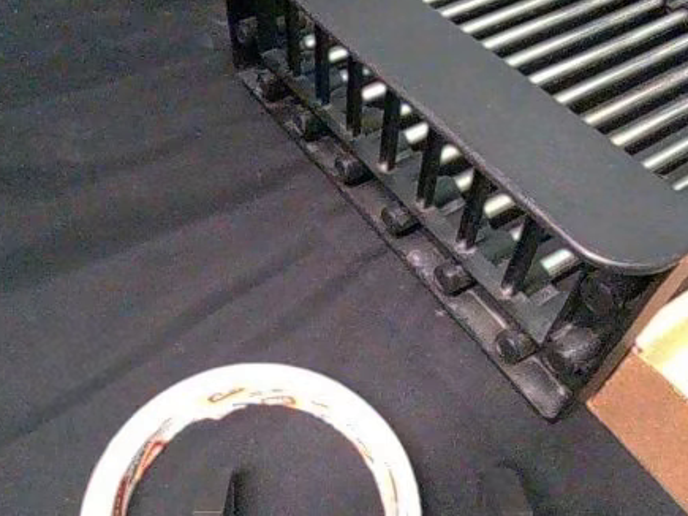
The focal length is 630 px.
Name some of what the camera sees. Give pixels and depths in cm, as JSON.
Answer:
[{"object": "white tape", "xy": [146, 458], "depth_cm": 18.2}]

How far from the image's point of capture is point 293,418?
0.630ft

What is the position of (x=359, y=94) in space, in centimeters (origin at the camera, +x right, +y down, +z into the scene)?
(0.6, -6.0, 23.4)

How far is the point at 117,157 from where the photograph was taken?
26.9 centimetres

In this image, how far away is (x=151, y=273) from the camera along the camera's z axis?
22.9 centimetres

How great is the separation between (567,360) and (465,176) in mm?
92

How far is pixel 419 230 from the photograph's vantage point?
0.24m

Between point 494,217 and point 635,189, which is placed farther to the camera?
point 494,217

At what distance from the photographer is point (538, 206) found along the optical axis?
131mm

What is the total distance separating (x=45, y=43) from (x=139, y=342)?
19.8 cm

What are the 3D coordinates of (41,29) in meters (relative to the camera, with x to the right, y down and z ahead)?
(-0.159, -0.120, 0.332)

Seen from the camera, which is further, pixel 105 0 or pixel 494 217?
pixel 105 0

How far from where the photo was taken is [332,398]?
188mm

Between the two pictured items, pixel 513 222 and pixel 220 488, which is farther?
pixel 513 222

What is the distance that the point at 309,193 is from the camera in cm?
25.5

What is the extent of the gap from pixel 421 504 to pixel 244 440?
0.06 m

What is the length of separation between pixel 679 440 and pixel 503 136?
0.10 metres

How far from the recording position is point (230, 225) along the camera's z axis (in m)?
0.24
